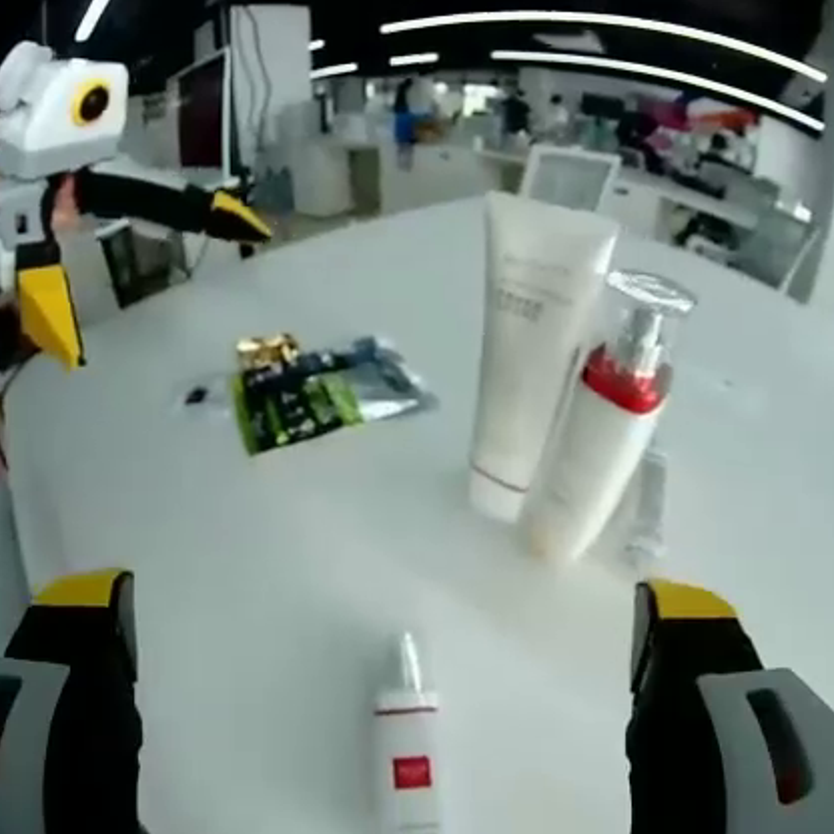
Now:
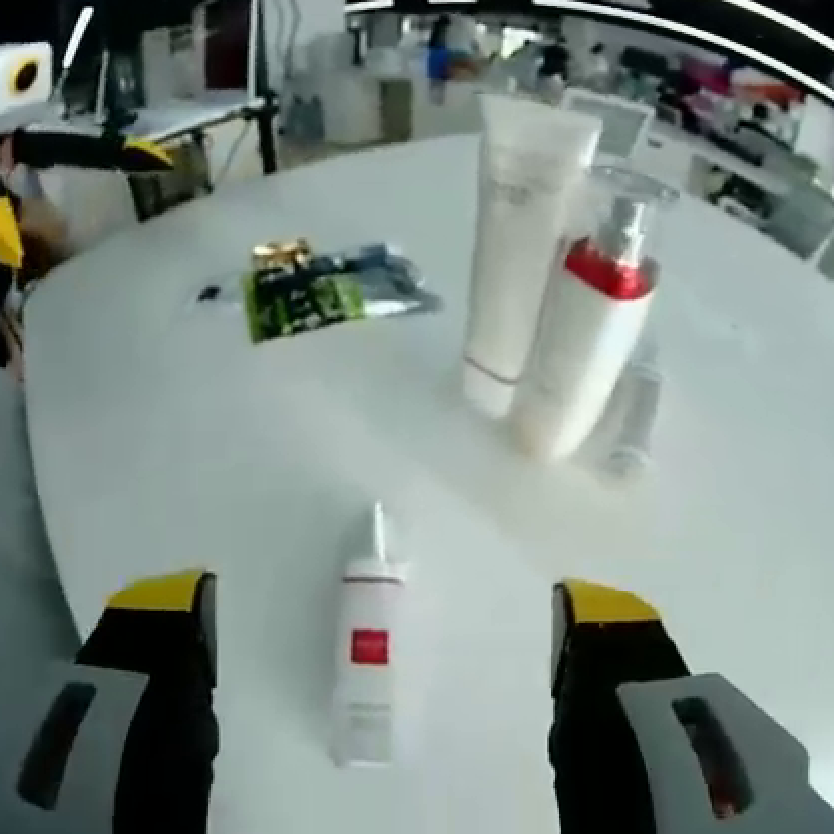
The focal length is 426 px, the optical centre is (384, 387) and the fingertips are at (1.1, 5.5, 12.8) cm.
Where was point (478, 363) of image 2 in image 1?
[485, 472]
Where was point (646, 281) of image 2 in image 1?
[661, 390]
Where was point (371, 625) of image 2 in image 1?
[411, 753]
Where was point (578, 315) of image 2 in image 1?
[593, 429]
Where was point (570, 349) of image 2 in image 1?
[585, 463]
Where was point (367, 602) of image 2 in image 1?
[405, 732]
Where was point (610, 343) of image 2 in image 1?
[626, 456]
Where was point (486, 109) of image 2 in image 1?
[490, 209]
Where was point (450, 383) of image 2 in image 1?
[456, 491]
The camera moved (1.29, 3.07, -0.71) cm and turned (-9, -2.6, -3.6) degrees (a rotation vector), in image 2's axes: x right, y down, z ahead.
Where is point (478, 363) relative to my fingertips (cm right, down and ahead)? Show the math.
Same point in image 1: (485, 472)
Lens distortion: too large to triangulate
Depth by eye ≈ 24.9 cm
Right of the camera = (x - centre x) * depth / focal length = (478 - 384) * 24.9 / 426 = 5.5 cm
Down from the camera = (y - centre y) * depth / focal length = (363 - 387) * 24.9 / 426 = -1.4 cm
Offset = (right, down, depth) - fingertips = (5.5, -1.4, 24.9) - (1.1, 5.5, 12.8) = (4.4, -6.9, 12.1) cm
Between the fingers? no
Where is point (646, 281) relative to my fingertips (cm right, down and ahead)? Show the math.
Same point in image 1: (661, 390)
Lens distortion: too large to triangulate
Depth by eye ≈ 15.3 cm
Right of the camera ≈ 11.2 cm
Down from the camera ≈ -4.5 cm
Offset = (right, down, depth) - fingertips = (11.2, -4.5, 15.3) - (1.1, 5.5, 12.8) = (10.1, -10.0, 2.5) cm
Between the fingers? no
